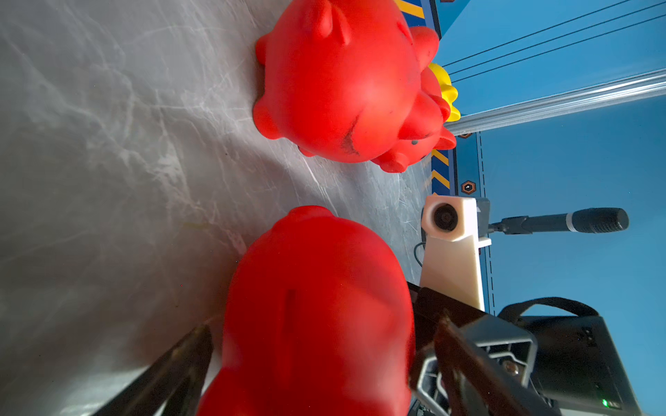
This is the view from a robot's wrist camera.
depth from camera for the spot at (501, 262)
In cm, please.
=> 70.1 cm
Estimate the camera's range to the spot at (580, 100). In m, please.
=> 0.669 m
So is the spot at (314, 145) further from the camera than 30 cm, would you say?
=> No
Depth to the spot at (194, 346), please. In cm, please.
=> 8.1 cm
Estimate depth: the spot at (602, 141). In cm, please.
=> 64.6 cm
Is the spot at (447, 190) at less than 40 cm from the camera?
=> No
